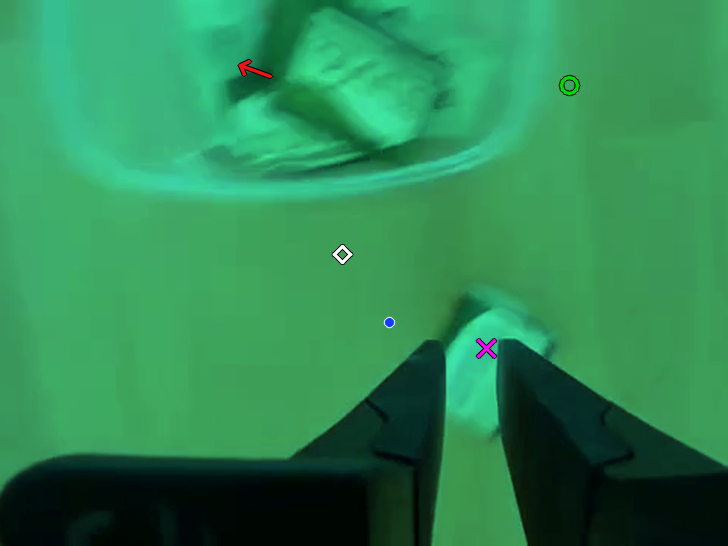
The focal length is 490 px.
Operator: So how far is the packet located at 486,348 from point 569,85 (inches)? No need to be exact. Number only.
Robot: 4
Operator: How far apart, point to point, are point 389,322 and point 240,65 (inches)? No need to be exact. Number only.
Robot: 4
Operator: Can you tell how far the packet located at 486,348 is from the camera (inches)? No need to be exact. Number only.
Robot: 7
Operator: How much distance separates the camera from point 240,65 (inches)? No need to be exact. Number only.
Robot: 7
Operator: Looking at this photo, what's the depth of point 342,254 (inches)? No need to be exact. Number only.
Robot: 8
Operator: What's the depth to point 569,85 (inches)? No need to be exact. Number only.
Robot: 7
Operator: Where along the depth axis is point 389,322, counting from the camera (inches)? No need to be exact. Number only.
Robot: 8
